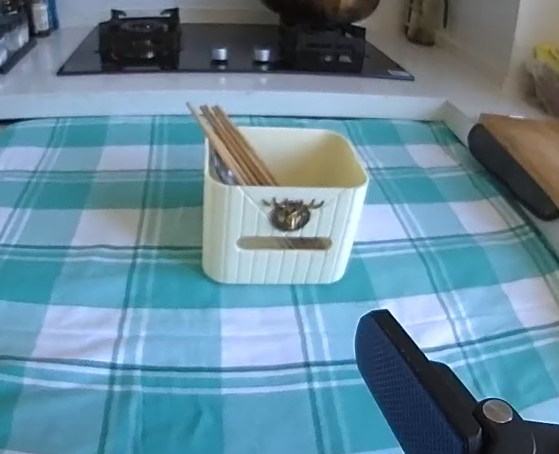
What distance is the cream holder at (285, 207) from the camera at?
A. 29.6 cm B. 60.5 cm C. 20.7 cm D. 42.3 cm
D
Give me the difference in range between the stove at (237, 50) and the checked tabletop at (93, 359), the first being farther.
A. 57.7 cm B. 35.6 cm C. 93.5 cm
A
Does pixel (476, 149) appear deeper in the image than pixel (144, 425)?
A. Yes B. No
A
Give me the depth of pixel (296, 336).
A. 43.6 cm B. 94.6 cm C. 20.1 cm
A
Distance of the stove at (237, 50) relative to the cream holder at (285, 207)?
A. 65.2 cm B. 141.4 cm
A
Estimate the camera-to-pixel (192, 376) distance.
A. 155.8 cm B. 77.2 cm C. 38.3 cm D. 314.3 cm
C
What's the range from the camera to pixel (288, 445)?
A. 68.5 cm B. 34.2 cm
B
